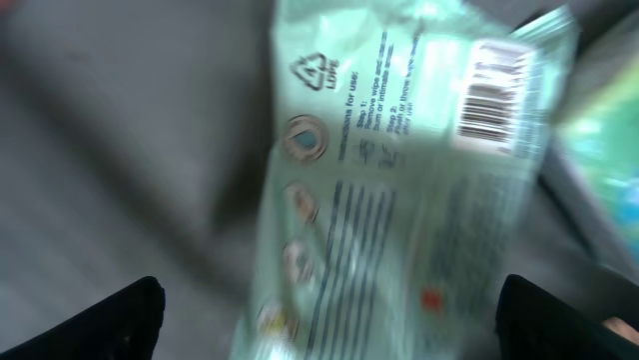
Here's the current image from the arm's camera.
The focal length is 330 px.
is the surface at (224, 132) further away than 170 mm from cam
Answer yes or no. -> no
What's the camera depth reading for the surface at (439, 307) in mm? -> about 91 mm
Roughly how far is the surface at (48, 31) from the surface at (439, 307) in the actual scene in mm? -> about 140 mm
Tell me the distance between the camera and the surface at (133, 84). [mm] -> about 101 mm
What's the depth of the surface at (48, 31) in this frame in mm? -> about 96 mm
